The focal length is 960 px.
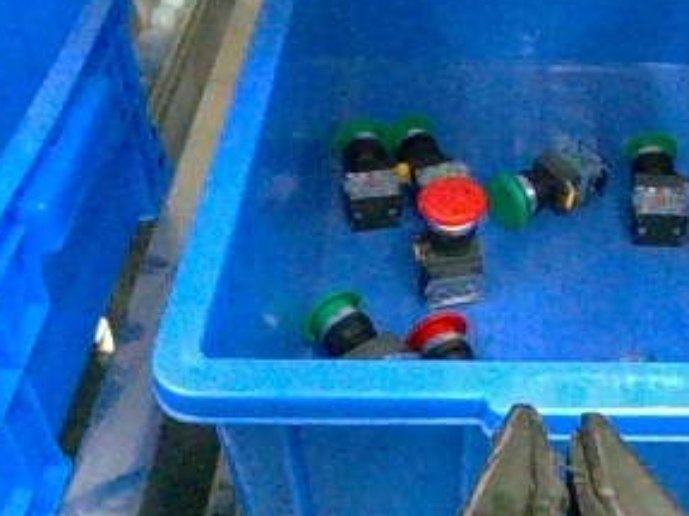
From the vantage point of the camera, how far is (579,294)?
22.89 inches

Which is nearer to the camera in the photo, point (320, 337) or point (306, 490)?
point (306, 490)

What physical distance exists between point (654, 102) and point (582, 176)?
14.1cm

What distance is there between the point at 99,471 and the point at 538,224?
31.5cm

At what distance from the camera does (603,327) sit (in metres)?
0.559

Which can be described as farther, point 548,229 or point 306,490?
point 548,229

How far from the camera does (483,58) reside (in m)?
0.780

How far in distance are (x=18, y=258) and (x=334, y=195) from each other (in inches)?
10.03

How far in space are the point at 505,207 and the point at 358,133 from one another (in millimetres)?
118

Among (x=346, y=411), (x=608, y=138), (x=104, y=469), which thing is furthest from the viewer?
(x=608, y=138)

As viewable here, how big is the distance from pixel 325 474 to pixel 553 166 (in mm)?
326

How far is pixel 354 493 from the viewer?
0.399 m

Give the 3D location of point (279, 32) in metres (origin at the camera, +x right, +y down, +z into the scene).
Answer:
(-0.033, -0.117, 0.500)

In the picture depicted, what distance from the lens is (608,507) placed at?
0.081 m

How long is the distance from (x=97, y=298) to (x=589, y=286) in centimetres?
29.1

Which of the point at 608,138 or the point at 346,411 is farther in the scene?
the point at 608,138

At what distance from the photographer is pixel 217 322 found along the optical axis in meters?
0.374

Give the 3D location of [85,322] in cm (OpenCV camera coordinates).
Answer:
(-13.9, 3.5, 54.3)

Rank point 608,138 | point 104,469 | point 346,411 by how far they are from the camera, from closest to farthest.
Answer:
point 346,411
point 104,469
point 608,138

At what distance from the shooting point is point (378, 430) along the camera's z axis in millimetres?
362

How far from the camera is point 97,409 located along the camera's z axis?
0.523m

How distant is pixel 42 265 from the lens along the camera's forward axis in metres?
0.467

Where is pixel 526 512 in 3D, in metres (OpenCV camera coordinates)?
(0.015, 0.021, 0.080)
